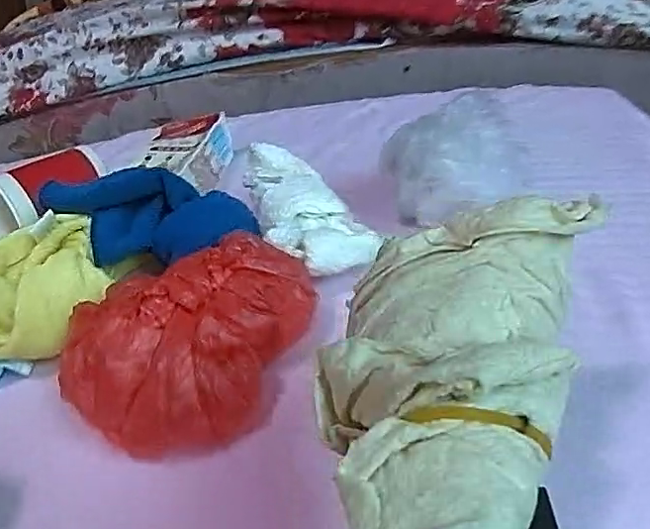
**Question:** Locate the red bag with one point.
**Answer:** (182, 350)

**Question:** The spot at pixel (196, 292) vs the spot at pixel (385, 280): is the first one nearer the camera?
**Answer:** no

**Question:** Is the spot at pixel (590, 263) more than 50 centimetres from where the picture was taken?
**Answer:** no

